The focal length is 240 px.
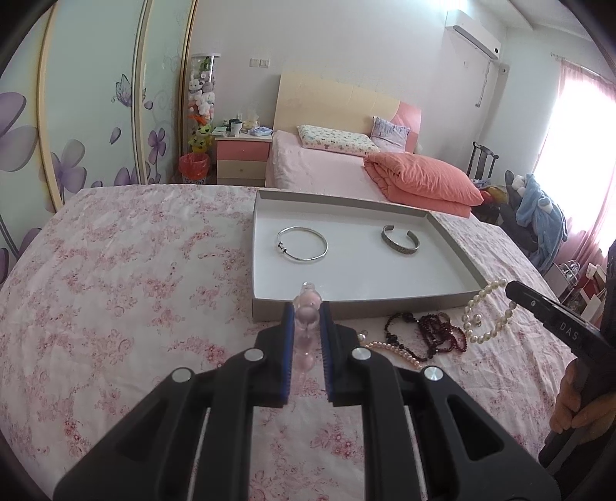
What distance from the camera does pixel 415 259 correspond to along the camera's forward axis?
341 millimetres

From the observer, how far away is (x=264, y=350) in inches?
3.03

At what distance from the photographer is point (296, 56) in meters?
1.560

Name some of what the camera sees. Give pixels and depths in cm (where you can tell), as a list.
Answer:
- wide silver cuff (400,239): 37.4 cm
- pink flowered bedspread (116,270): 21.8 cm
- nightstand (243,154): 177.6 cm
- dark red bead string (431,332)
- pink bead bracelet (307,320)
- pink pearl bracelet (400,352)

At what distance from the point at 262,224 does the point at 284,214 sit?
42mm

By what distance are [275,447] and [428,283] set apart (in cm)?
28.0

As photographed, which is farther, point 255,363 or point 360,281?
point 360,281

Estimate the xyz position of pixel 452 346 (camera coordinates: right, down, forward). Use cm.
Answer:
(16.9, 11.1, 22.2)

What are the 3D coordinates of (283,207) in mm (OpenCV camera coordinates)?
(-36, -67, 363)

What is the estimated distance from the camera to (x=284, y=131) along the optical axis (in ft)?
6.370

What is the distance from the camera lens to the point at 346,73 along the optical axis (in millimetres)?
1721

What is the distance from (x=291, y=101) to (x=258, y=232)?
6.451 ft

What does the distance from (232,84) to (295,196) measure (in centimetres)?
199.6

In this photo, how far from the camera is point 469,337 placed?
23.7 centimetres

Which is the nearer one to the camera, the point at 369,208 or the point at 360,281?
the point at 360,281

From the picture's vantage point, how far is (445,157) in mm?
2430

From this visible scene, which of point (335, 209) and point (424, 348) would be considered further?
point (335, 209)

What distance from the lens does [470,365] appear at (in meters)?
0.206
